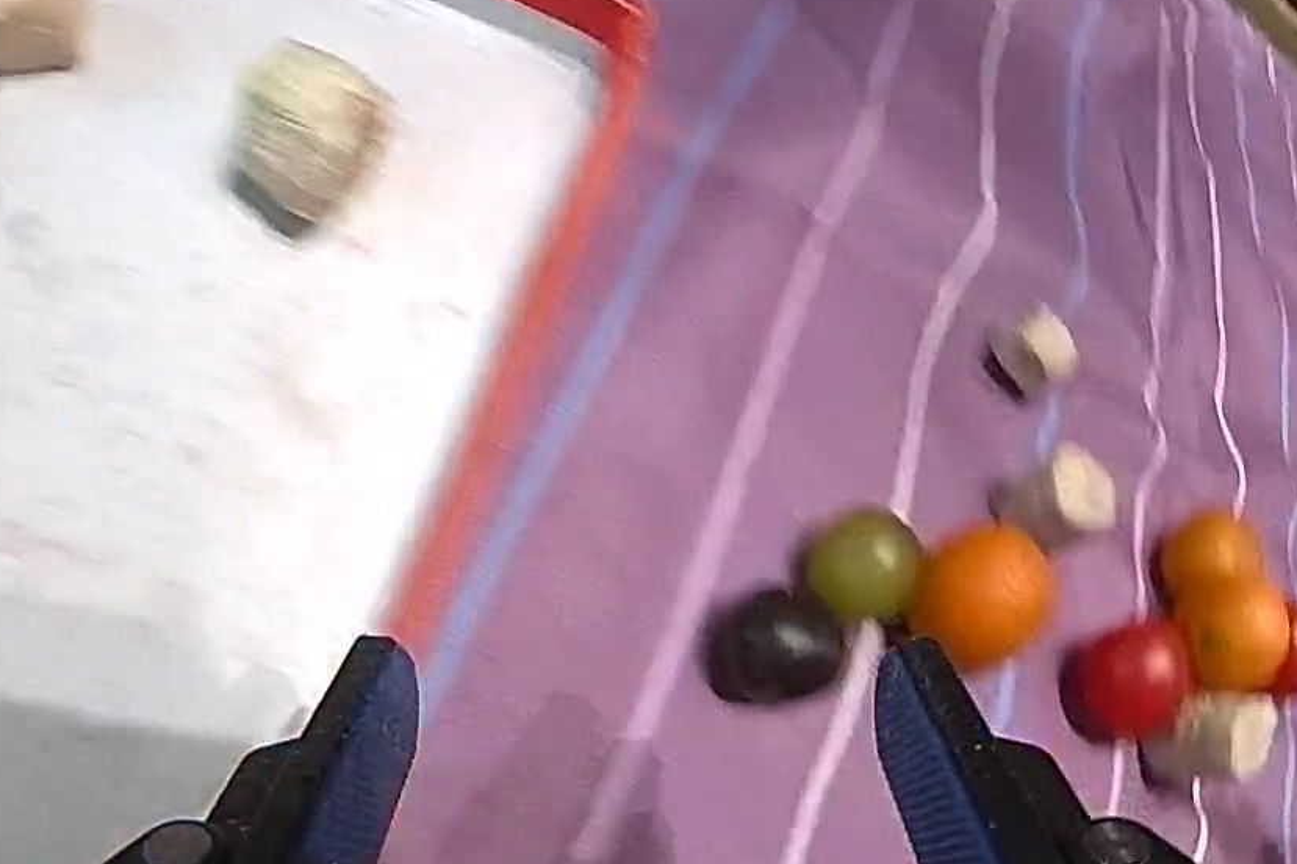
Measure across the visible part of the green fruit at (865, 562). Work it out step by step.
Real size ≈ 2.5 cm
Endpoints: (827, 528), (908, 601)
Apparent size = √((908 − 827)² + (601 − 528)²) = 109 px
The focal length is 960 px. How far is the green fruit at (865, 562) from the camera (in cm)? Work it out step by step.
Distance from the camera = focal length × real size / apparent size = 960 × 2.5 / 109 = 22.0 cm
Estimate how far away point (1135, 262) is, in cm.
32.2
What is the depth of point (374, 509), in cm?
19.0
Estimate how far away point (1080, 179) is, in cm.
33.5
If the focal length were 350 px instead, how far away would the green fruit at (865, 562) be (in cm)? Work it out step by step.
Distance from the camera = focal length × real size / apparent size = 350 × 2.5 / 109 = 8.0 cm
